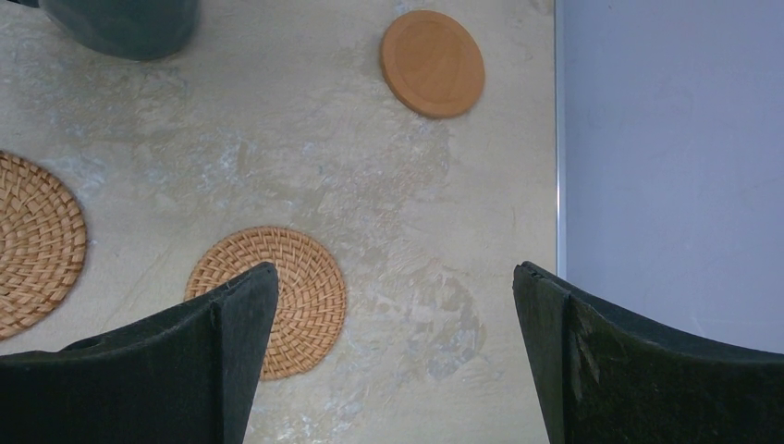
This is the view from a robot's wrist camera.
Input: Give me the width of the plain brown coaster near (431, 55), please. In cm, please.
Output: 8.9 centimeters
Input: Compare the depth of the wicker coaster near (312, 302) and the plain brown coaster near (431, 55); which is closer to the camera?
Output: the wicker coaster
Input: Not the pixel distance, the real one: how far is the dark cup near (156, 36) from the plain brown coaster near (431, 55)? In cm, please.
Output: 19.0 centimeters
